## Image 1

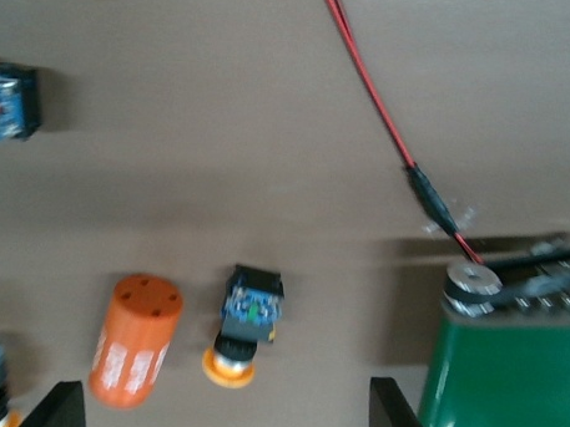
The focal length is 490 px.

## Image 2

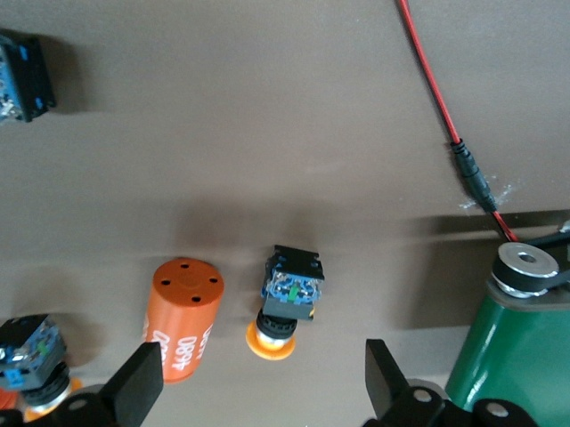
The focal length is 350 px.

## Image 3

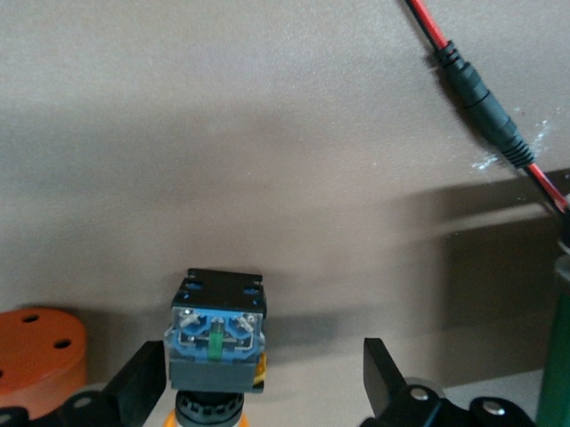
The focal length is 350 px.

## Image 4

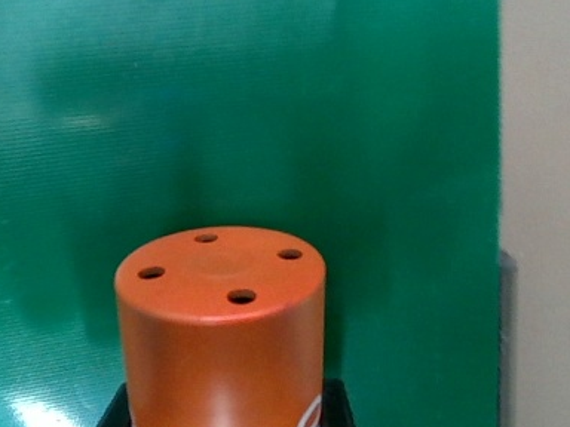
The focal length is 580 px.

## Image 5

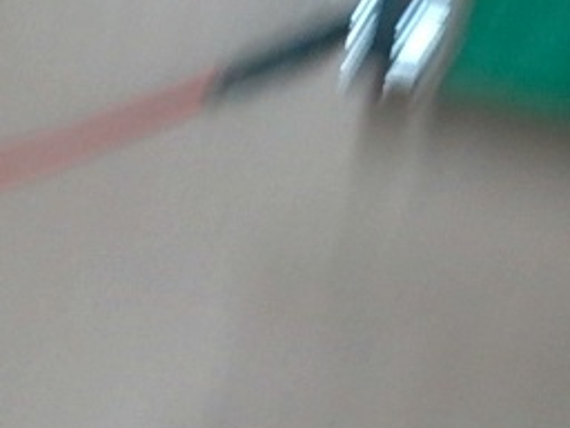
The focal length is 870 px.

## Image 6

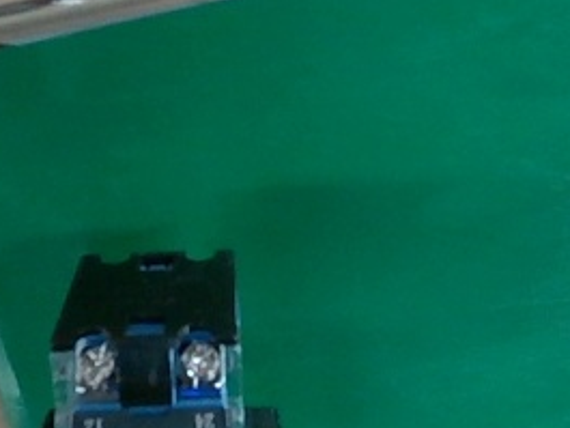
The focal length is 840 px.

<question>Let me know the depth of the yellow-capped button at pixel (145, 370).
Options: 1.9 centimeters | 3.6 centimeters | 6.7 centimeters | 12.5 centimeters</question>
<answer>12.5 centimeters</answer>
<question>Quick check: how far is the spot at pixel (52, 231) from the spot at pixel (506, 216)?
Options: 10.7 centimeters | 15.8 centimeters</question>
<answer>10.7 centimeters</answer>
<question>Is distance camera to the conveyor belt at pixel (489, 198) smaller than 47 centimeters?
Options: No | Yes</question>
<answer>Yes</answer>
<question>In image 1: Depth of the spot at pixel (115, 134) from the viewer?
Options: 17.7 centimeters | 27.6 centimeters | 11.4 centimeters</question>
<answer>27.6 centimeters</answer>
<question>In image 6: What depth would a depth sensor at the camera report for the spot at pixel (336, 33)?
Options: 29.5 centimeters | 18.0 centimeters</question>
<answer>18.0 centimeters</answer>
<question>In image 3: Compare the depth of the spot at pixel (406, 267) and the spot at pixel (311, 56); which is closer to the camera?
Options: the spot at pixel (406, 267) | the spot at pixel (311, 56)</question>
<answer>the spot at pixel (311, 56)</answer>
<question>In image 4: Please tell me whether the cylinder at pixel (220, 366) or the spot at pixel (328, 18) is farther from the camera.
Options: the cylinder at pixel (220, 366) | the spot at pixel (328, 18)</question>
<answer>the spot at pixel (328, 18)</answer>
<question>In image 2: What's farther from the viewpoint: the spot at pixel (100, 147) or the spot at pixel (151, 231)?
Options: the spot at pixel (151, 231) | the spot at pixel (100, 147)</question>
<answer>the spot at pixel (151, 231)</answer>
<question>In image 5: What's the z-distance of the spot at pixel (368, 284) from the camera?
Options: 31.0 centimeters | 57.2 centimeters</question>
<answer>31.0 centimeters</answer>
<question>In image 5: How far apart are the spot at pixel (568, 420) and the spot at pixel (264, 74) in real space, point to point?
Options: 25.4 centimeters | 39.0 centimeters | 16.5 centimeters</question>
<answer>16.5 centimeters</answer>
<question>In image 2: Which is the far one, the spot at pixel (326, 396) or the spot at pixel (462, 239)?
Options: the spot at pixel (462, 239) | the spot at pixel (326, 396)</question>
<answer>the spot at pixel (326, 396)</answer>
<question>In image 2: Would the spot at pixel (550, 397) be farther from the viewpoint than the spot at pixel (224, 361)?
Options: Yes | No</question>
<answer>No</answer>
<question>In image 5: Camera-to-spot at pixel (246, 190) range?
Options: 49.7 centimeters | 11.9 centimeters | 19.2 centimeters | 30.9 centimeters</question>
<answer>30.9 centimeters</answer>
